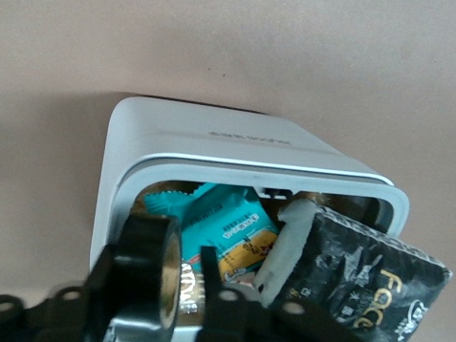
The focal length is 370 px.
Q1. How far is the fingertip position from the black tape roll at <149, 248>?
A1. The gap is 3.2 centimeters.

